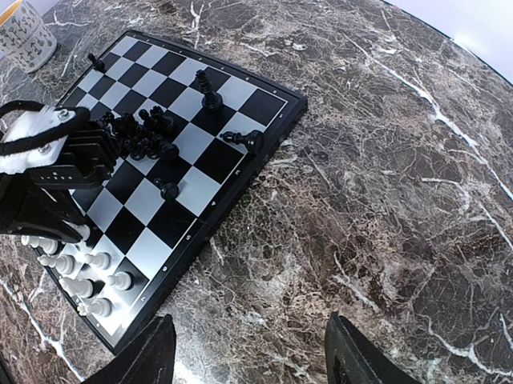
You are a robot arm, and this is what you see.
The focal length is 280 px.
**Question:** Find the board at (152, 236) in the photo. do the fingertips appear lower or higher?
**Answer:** The fingertips are lower in the photo.

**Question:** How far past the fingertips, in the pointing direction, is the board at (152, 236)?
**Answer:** Looks like 115 mm.

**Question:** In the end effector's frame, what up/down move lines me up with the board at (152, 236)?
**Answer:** It's 37 mm down in the gripper's frame.

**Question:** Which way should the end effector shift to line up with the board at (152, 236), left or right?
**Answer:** From what I can see, left.

